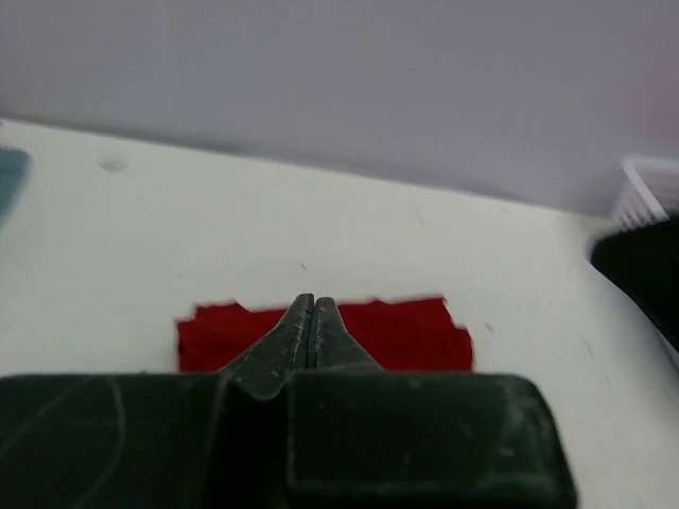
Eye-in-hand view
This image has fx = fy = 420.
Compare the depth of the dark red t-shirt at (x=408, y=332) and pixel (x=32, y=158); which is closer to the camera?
The dark red t-shirt at (x=408, y=332), by the look of it.
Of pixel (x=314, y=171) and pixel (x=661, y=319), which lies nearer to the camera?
Pixel (x=661, y=319) is closest.
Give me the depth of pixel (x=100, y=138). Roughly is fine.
Pixel (x=100, y=138) sits about 509 mm away.
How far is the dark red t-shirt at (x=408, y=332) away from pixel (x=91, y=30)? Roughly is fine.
My estimate is 457 mm.
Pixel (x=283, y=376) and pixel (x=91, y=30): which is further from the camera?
Pixel (x=91, y=30) is further.
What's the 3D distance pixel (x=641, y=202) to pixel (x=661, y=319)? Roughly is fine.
Straight line: 418 mm.
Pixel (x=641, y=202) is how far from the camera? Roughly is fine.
The camera is 474 mm from pixel (x=641, y=202).
